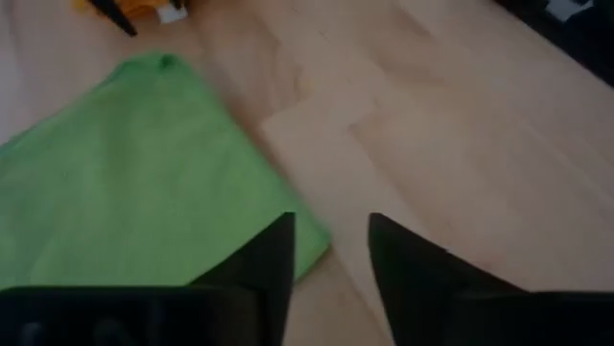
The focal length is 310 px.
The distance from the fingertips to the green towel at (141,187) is 139 millimeters.
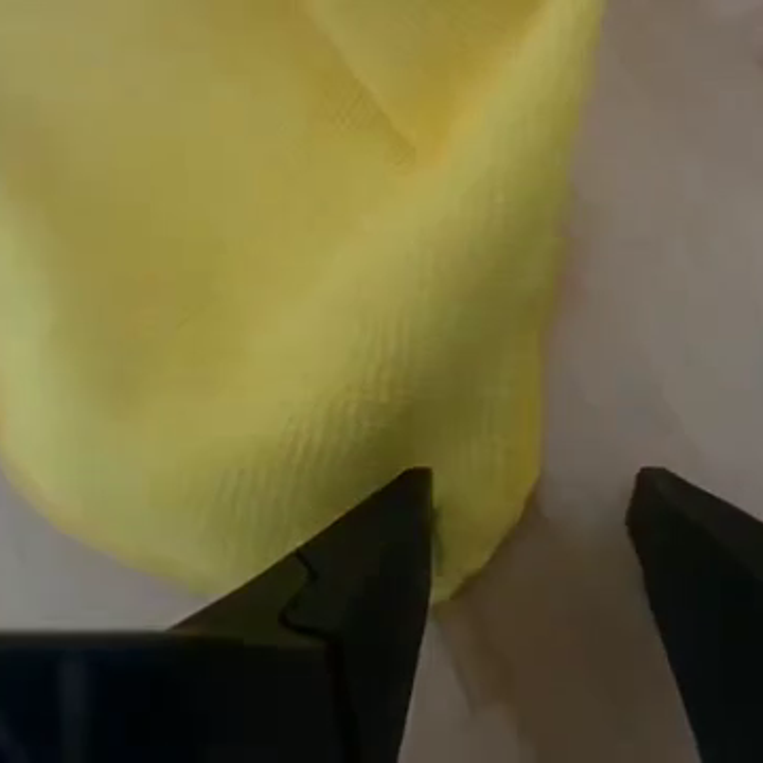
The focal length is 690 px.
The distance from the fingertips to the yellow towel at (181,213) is 86 millimeters.
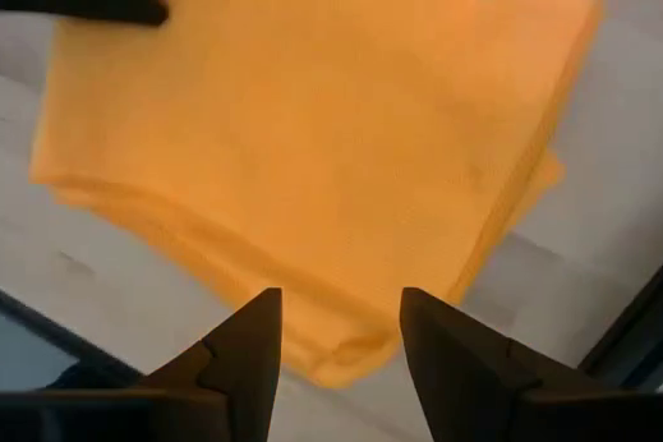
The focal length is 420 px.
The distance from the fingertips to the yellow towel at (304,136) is 101 millimeters.
